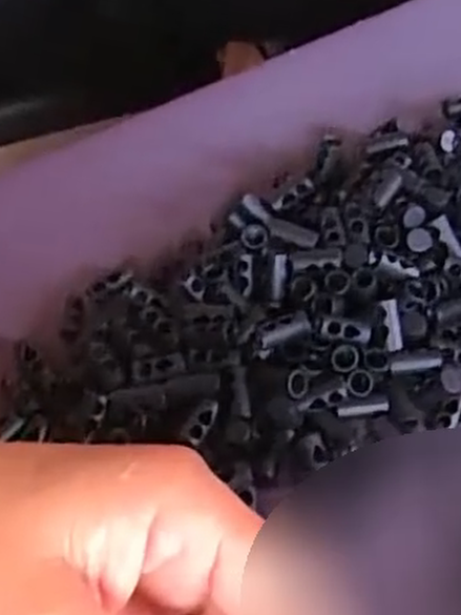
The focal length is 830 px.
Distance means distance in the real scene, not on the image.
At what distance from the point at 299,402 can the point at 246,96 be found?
0.158 meters

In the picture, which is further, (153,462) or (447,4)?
(447,4)

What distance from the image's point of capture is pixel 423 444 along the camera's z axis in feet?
0.920

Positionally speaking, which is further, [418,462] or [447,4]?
[447,4]

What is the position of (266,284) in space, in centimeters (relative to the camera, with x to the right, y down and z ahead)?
(1.4, -0.9, 30.6)

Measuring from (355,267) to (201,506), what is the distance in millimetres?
125

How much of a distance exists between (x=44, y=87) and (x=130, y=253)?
0.451 metres

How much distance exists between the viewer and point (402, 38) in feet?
1.313

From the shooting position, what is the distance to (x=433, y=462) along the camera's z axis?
27.8cm

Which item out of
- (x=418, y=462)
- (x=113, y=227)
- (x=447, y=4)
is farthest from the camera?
(x=447, y=4)

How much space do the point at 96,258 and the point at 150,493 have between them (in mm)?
160

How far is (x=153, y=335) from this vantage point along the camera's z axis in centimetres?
30.2

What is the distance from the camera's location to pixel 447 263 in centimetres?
29.8

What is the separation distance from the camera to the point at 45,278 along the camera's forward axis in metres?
0.335

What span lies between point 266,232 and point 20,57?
492 millimetres

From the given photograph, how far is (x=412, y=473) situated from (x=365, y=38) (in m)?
0.222

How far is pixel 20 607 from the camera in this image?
0.185 metres

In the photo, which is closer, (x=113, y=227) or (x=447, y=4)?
(x=113, y=227)

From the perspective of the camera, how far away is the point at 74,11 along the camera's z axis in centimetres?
70.8

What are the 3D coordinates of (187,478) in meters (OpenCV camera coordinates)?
(-0.010, 0.041, 0.204)

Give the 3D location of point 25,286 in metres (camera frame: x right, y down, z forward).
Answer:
(-0.078, -0.009, 0.333)

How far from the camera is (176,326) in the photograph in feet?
0.991

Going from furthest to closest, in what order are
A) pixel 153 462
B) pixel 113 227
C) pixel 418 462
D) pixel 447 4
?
pixel 447 4, pixel 113 227, pixel 418 462, pixel 153 462
